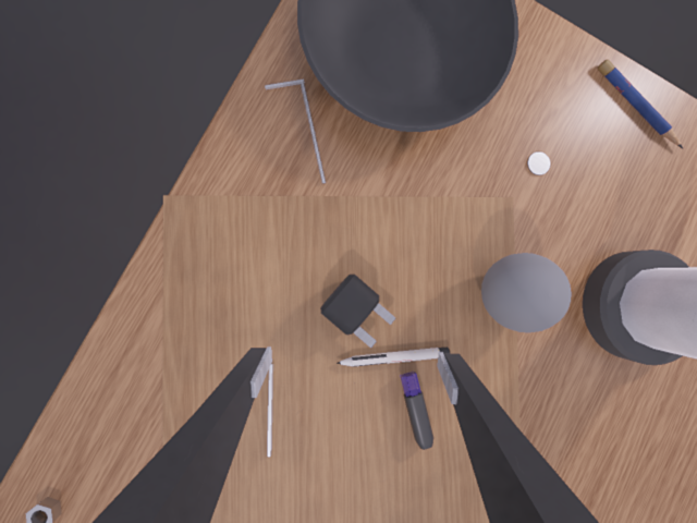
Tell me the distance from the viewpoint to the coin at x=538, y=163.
27.2 centimeters.
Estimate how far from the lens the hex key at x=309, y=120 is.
25.7 centimeters.
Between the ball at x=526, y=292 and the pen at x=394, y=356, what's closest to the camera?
The ball.
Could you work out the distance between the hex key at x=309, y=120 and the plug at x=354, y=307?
14.7 centimeters.
